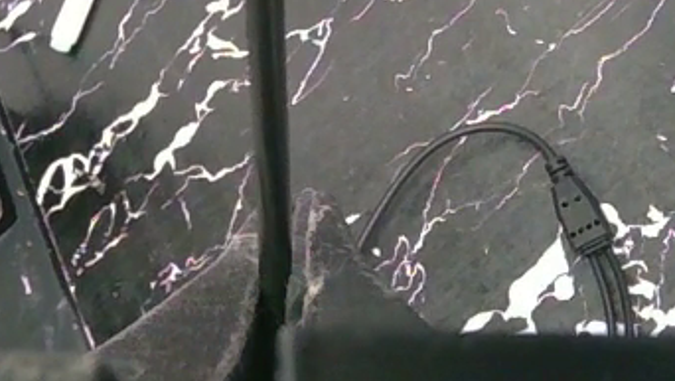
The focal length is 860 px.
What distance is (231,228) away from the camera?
37.2cm

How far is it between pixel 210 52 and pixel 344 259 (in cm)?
31.4

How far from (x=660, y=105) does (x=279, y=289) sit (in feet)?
0.74

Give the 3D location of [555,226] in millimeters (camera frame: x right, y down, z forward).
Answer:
(75, 12, 297)

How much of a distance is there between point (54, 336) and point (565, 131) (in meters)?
0.26

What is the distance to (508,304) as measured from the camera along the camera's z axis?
0.30 m

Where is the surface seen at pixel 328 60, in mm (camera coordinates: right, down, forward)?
(-4, -57, 368)

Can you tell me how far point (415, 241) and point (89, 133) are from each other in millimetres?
199

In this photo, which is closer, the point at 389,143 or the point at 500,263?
the point at 500,263

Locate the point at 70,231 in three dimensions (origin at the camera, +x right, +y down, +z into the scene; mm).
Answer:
(-132, 20, 425)

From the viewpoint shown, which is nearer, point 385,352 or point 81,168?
point 385,352

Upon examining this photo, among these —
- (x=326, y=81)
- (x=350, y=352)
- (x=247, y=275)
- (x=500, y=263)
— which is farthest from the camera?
(x=326, y=81)

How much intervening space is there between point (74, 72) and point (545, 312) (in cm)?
28.8

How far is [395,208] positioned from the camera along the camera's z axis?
13.09 inches

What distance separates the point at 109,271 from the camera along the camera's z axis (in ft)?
1.32

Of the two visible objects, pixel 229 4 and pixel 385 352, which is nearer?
pixel 385 352

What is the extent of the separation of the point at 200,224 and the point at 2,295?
13.2 centimetres

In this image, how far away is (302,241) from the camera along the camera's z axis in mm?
115

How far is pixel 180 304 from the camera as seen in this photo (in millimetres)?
95

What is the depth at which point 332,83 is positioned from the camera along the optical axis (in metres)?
0.36

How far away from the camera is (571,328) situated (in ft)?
0.94

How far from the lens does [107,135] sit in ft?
1.41

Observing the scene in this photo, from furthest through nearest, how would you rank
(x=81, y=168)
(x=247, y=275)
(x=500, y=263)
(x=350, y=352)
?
(x=81, y=168) > (x=500, y=263) > (x=247, y=275) > (x=350, y=352)
